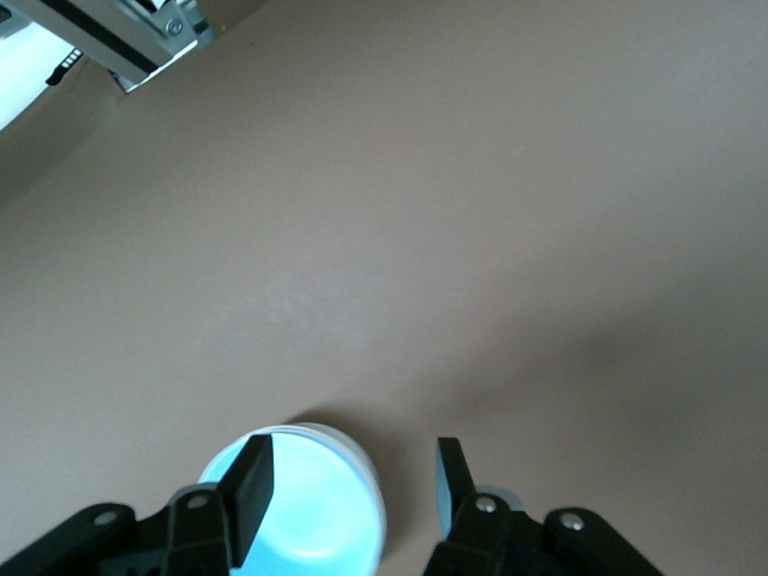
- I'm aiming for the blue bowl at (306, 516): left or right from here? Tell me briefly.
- Left, no doubt.
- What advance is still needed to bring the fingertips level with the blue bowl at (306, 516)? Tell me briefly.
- 0.146 metres more.
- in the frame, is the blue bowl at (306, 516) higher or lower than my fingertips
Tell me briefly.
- The blue bowl at (306, 516) is lower in the frame.
